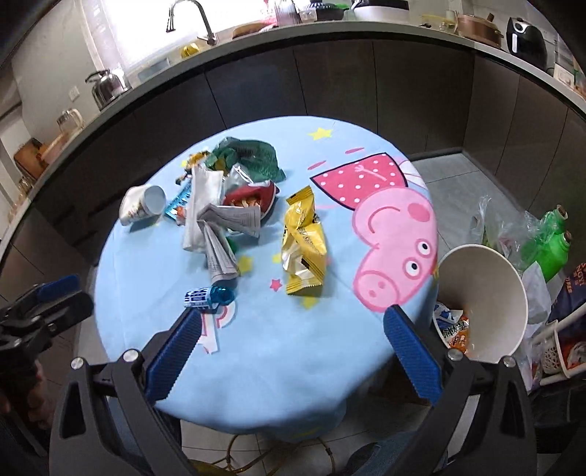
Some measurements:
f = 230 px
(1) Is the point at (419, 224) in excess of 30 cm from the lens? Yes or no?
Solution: No.
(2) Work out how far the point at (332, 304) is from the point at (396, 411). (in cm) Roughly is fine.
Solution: 64 cm.
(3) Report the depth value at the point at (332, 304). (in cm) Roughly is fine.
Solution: 19 cm.
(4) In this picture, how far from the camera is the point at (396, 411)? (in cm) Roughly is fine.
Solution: 51 cm.
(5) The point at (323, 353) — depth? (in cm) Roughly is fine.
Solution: 17 cm.
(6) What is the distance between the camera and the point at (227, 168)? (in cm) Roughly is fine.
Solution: 29 cm.
